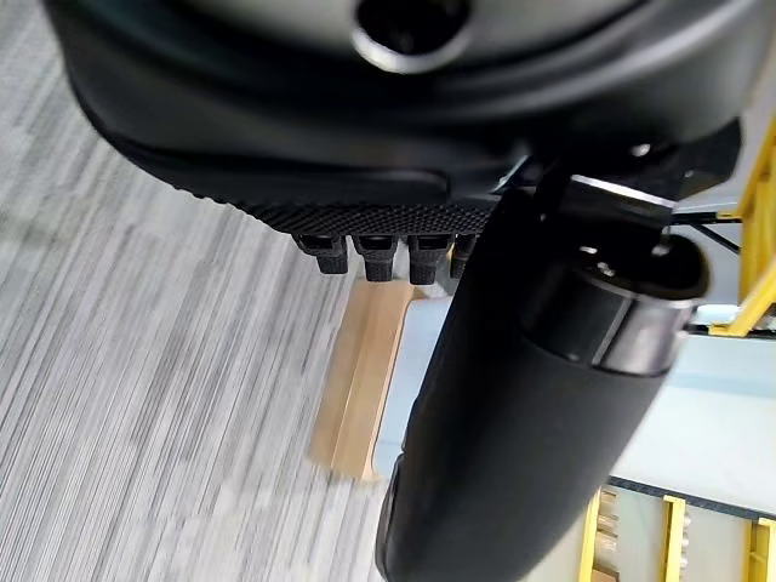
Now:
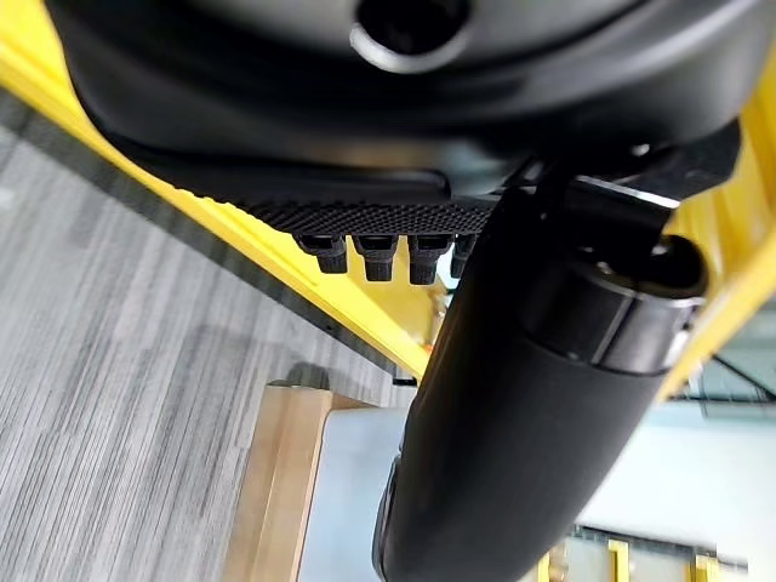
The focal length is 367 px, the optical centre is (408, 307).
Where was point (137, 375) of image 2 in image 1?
[263, 238]
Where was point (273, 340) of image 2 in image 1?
hidden
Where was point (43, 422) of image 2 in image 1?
[201, 254]
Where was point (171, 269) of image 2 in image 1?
hidden
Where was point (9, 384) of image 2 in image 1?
[180, 217]
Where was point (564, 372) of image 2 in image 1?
on the gripper
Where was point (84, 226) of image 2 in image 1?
hidden
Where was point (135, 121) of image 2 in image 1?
on the gripper
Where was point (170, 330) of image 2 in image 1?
hidden
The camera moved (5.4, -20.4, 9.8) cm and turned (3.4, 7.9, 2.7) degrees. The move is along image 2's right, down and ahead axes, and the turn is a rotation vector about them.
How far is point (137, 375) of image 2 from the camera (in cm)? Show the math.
Same point in image 1: (263, 238)
Lens distortion: small
Without the rotation = (263, 238) rotated by (-3.4, -7.9, -2.7) degrees = (200, 265)
Parallax in y = 265 - 375 = -110 px
Pixels from centre = 265 - 307 = -42 px
Depth = (focal length * move down - pixels from centre * move ahead) / parallax = (367 * (-20.4) - (-42) * 9.8) / (-110) = (-7486.8 - (-411.6)) / (-110) = -7075.2 / (-110) = 64.3 cm
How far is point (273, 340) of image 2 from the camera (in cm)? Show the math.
Same point in image 1: hidden, so can't triangulate
Depth by eye ~ 93.9 cm
